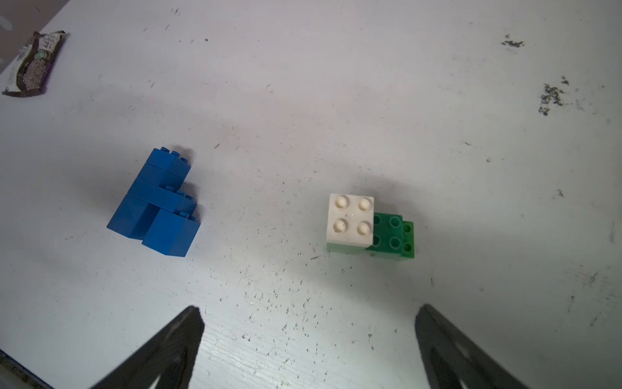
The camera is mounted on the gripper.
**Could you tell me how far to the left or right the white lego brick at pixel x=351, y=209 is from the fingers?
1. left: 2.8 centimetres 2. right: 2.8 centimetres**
2.

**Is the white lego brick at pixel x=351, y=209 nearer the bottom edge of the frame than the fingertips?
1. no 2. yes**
1.

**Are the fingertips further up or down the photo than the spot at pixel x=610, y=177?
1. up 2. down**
2.

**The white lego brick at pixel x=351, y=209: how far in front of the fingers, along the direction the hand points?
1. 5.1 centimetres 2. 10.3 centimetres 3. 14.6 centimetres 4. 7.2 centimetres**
4.

